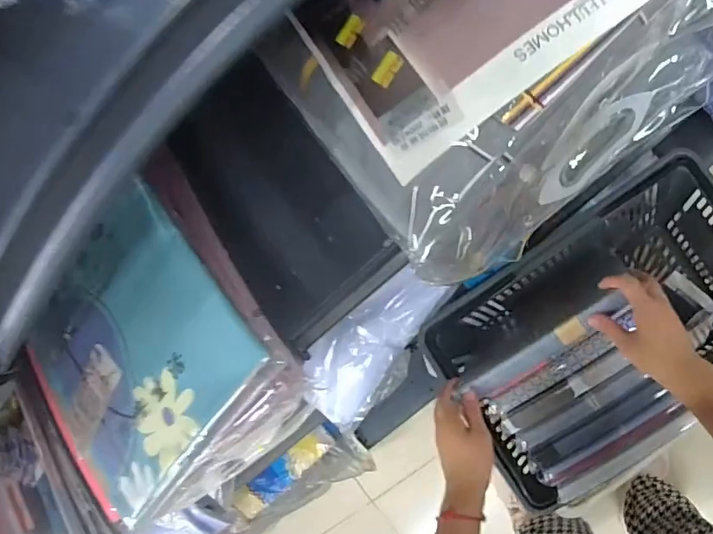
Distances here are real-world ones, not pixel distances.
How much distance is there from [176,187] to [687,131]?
93.9cm

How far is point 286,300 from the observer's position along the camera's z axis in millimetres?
530

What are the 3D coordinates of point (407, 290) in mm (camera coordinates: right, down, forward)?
(71, 33, 735)

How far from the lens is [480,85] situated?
28.6 cm

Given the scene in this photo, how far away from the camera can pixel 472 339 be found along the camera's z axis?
2.456 ft

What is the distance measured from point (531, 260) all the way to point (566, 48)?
45.8 centimetres

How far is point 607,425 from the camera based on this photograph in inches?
22.87

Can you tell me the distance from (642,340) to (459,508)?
24.1 cm

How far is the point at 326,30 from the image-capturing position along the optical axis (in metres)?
0.334

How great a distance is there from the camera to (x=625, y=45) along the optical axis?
0.271 metres

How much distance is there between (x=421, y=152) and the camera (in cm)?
31.0

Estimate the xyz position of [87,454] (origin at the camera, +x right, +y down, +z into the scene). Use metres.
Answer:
(-0.298, 0.197, 0.492)

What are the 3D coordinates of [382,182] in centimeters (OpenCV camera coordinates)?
(1.6, -5.3, 33.3)

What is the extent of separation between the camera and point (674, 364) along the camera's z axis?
40.8 cm

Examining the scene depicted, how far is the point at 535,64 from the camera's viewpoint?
274 mm
